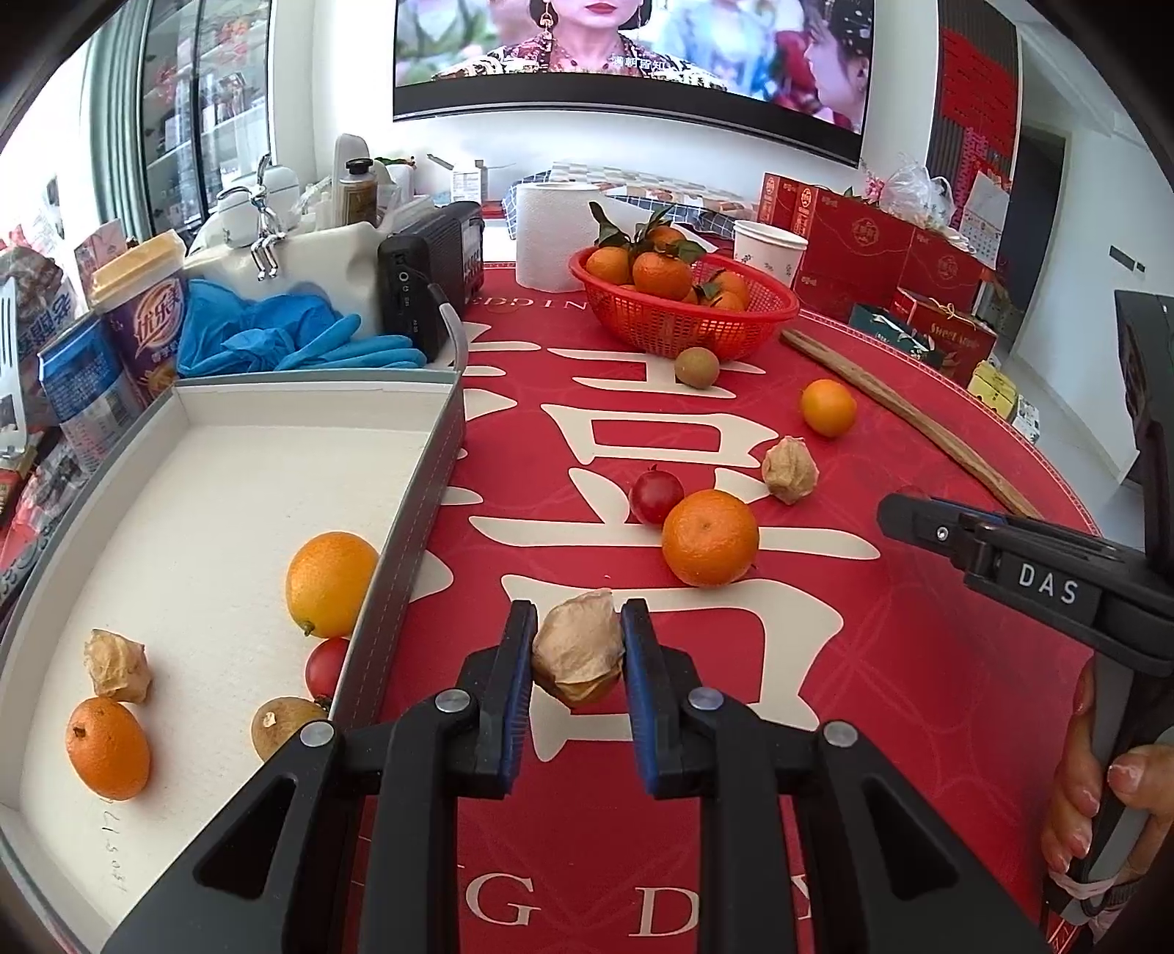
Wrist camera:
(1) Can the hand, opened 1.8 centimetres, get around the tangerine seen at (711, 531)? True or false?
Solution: False
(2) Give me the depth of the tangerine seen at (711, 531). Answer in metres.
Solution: 0.149 metres
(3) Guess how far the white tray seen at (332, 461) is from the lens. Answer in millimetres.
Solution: 200 millimetres
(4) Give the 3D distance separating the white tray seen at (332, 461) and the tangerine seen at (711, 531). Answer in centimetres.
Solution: 17.7 centimetres
